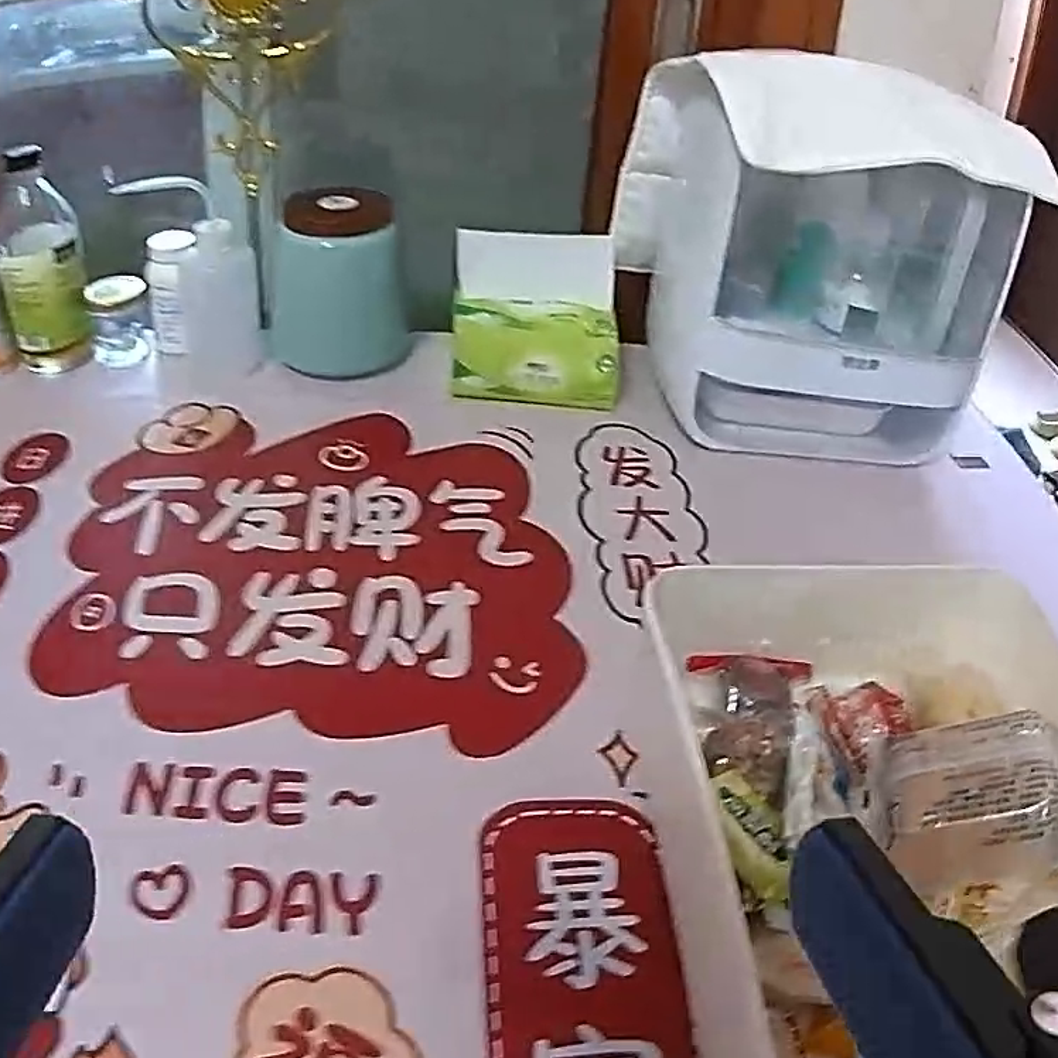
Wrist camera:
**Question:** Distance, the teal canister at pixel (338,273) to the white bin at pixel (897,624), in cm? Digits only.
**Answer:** 45.8

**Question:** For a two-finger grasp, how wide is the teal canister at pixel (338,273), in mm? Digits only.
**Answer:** 100

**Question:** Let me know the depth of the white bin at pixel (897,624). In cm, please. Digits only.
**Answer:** 44.5

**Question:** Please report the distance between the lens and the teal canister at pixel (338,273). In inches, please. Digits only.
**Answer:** 24.6

